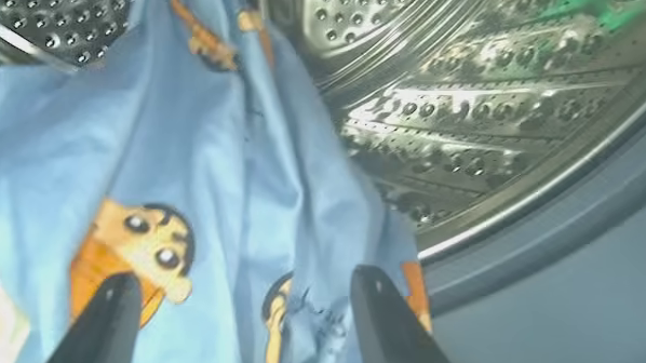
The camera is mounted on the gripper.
more remote of the surface at (172, 88) and the surface at (50, 201) = surface at (172, 88)
sensor-to-surface at (231, 74) distance (cm) = 17.6
which farther the surface at (224, 306) vs the surface at (252, 158) = surface at (252, 158)
the surface at (136, 245) distance from viewpoint (cm) = 13.4
the surface at (255, 84) camera distance (cm) = 17.7
direct distance the surface at (172, 88)–the surface at (255, 84) (cm) = 2.8
spatial distance the surface at (50, 201) to the surface at (231, 74) (cm) = 7.5
